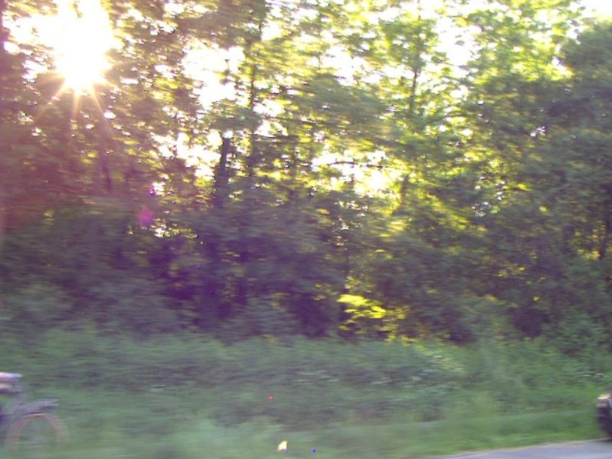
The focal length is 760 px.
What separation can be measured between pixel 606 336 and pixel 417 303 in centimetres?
688

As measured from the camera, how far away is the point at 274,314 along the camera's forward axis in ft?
58.2

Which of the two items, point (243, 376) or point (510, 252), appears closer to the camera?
point (243, 376)

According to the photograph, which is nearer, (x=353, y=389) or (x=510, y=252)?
(x=353, y=389)

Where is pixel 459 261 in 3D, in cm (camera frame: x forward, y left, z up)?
(2131, -417, -88)

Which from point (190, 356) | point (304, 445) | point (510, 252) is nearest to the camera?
point (304, 445)

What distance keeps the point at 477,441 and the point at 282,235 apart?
8.34m

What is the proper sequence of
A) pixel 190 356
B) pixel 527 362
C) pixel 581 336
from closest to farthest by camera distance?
pixel 190 356 → pixel 527 362 → pixel 581 336

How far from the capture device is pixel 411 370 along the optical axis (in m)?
16.5

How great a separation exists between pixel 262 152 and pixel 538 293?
11112 millimetres

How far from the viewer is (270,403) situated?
13285 mm

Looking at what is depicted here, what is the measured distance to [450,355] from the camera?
702 inches

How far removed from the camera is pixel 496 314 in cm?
2157

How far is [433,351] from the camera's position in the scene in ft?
57.5

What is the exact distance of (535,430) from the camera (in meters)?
11.6

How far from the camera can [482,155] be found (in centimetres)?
2695

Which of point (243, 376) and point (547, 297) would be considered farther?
point (547, 297)

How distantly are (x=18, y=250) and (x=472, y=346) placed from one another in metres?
11.4

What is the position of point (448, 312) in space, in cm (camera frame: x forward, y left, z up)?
(2103, -383, -220)

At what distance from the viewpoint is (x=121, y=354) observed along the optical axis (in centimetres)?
1363

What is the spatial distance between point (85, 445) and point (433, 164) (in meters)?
17.2

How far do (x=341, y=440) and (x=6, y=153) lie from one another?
35.8ft

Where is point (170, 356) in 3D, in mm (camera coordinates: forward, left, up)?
(13681, 2509, -2233)
